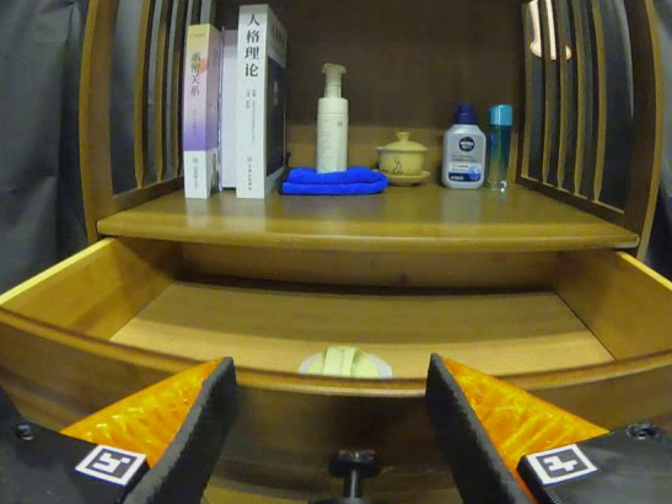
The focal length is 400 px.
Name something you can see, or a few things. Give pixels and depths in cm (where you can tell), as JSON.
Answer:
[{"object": "countertop", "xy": [367, 221], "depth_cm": 37.5}, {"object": "small lidded pot", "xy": [403, 156], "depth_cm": 54.4}, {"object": "blue cloth", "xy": [333, 181], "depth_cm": 49.8}, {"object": "wooden cabinet", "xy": [367, 116], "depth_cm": 61.6}, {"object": "drawer knob", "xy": [351, 482]}]

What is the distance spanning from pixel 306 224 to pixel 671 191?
3.145 ft

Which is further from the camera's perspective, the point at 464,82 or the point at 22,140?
the point at 22,140

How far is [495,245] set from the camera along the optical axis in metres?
0.318

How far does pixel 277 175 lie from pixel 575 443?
1.706ft

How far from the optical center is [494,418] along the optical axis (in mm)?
101

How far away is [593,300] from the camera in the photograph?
358mm

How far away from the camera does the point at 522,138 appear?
59.3 cm

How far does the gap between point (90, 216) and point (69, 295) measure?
0.097 meters

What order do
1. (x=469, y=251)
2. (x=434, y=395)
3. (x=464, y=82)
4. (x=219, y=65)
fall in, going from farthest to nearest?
(x=464, y=82) → (x=219, y=65) → (x=469, y=251) → (x=434, y=395)

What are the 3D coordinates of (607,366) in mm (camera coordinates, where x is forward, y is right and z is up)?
(147, 123, -65)

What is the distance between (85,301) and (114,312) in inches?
2.11

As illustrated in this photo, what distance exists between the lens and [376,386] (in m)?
0.153

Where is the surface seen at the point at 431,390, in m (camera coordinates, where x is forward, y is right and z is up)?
(0.141, 0.035, -0.061)

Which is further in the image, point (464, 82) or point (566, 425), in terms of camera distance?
point (464, 82)

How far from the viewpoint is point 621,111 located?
0.855m

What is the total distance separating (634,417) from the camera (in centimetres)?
15.1

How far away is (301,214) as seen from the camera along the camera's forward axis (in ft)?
1.294
